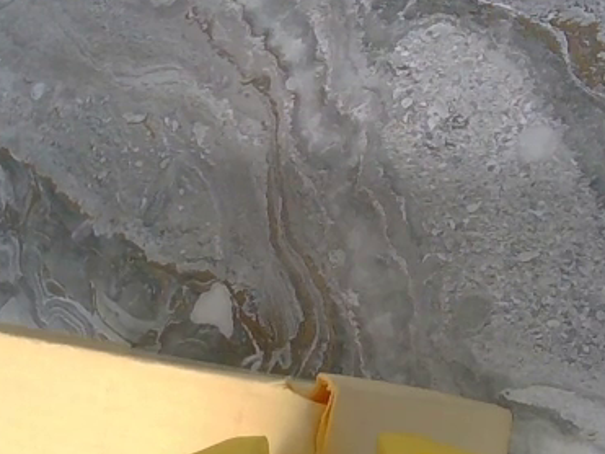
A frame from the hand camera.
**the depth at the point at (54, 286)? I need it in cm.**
29.2 centimeters

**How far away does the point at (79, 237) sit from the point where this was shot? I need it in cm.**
29.2 centimeters

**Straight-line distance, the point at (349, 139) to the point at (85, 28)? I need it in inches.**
7.2 inches

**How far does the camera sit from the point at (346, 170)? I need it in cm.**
22.4 centimeters

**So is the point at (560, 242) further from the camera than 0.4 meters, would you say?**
nope

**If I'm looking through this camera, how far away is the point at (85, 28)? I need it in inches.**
13.1 inches

